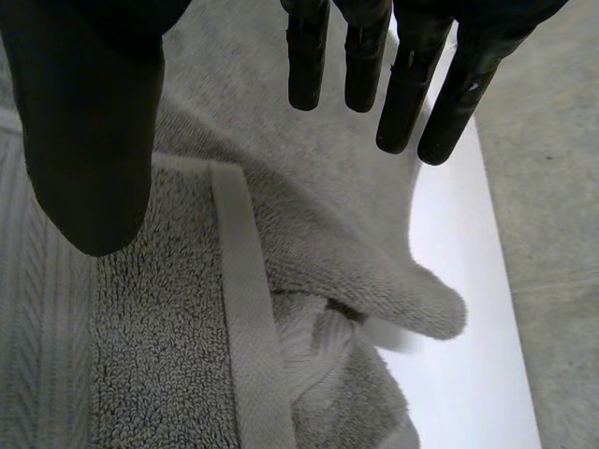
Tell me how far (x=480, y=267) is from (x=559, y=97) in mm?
356

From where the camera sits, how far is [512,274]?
1.907 ft

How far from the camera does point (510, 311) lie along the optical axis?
1.805 feet

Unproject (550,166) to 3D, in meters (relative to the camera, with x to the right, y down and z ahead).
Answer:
(0.416, -0.089, 0.597)

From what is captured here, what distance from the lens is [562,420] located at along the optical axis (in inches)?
18.70

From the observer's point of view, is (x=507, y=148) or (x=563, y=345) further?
(x=507, y=148)

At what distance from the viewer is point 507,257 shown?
59.5cm

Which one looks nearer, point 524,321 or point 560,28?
point 524,321

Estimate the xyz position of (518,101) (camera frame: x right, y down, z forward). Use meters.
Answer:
(0.414, -0.224, 0.682)

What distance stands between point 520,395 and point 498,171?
37.2 cm

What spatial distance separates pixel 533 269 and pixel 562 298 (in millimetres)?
58

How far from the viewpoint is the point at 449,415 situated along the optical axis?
14.02 inches

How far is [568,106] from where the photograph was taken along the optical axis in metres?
0.611

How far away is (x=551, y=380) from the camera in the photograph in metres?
0.498

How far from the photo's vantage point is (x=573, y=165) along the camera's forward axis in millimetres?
574

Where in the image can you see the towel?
(187,281)

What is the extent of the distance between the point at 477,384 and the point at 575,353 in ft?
0.615

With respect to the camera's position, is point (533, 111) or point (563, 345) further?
point (533, 111)
